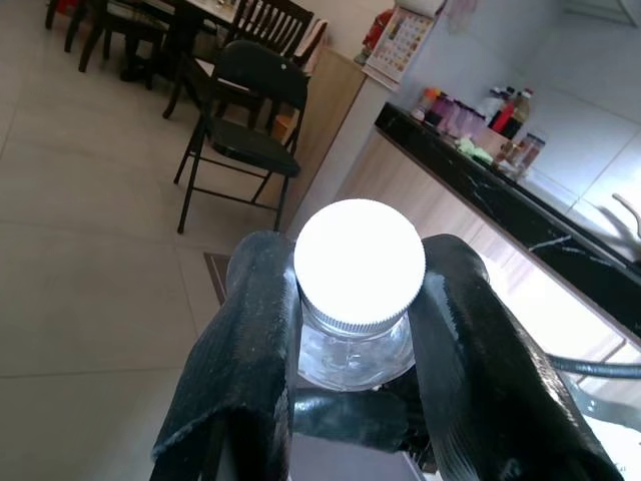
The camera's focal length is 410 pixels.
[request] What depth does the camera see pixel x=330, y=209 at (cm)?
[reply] 8.9cm.
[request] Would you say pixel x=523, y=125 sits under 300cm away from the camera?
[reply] Yep.
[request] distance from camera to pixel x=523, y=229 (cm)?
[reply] 91.8cm.
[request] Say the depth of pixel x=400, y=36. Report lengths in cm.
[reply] 131.0cm.
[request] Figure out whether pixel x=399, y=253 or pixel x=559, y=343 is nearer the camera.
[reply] Pixel x=399, y=253.
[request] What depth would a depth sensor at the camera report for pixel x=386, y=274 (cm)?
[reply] 8.1cm.
